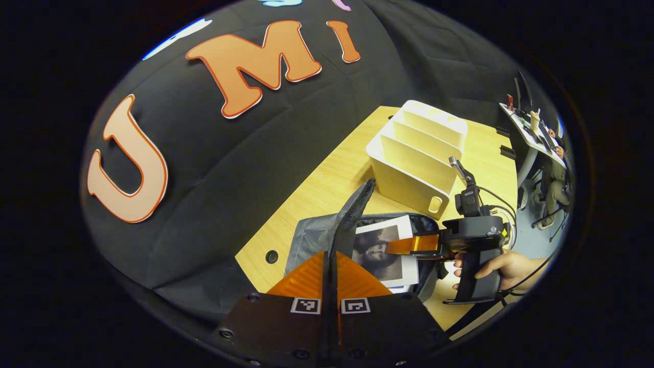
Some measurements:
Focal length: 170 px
Find the grey schoolbag. Give the pixel, then the depth in inches. Don't guess: give 'skip' if it isn't shown.
x=308, y=240, 17.8 inches
Can the camera see the cream bookshelf right now?
Yes
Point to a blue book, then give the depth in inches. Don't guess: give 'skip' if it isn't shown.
skip
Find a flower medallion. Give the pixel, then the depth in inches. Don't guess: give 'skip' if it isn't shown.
skip
